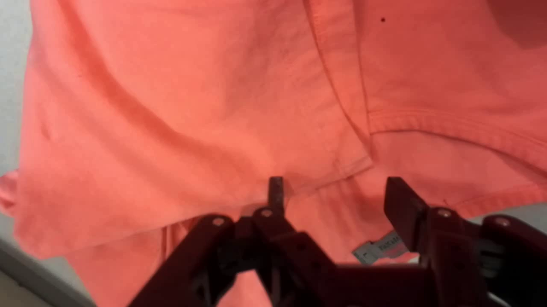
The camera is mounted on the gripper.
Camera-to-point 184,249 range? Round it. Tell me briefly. I'd estimate 10cm.
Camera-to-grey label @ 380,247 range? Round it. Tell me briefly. I'd estimate 17cm.
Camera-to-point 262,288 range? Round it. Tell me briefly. I'd estimate 22cm.
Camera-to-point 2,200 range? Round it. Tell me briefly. I'd estimate 22cm.
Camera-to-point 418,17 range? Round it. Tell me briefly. I'd estimate 15cm.
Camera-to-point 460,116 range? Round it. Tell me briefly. I'd estimate 15cm.
